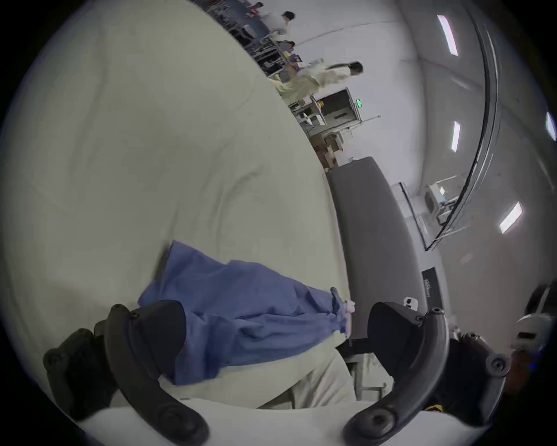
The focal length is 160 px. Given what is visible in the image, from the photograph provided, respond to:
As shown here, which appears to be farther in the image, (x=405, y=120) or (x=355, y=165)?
(x=405, y=120)

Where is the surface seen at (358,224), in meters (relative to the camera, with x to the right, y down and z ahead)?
(0.594, 0.008, 1.138)

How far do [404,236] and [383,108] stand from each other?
6.646 meters

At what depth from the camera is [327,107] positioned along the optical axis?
5336mm

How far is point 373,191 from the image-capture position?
1.178 metres

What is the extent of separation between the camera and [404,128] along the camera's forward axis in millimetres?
5022

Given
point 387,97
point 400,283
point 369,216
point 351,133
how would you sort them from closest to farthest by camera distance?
point 400,283 < point 369,216 < point 387,97 < point 351,133

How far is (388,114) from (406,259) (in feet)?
22.905

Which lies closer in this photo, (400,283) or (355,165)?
(400,283)

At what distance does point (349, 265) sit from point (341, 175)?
2.782 ft

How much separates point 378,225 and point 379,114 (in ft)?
21.549

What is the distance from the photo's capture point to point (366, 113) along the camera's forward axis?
487.8 cm

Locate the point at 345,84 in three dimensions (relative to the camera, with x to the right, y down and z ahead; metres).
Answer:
(2.276, -4.768, 4.017)

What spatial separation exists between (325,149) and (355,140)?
2144 millimetres

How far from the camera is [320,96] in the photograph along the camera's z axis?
4579mm

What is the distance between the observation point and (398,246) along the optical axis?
899 mm

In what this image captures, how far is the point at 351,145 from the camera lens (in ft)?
20.571

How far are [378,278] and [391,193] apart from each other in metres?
0.658

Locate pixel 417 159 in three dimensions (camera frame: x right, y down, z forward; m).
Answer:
(7.347, -3.396, 6.291)

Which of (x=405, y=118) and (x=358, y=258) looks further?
(x=405, y=118)

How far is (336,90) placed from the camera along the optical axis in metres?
4.265

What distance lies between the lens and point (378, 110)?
15.207 feet

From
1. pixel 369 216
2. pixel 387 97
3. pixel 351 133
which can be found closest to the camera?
pixel 369 216
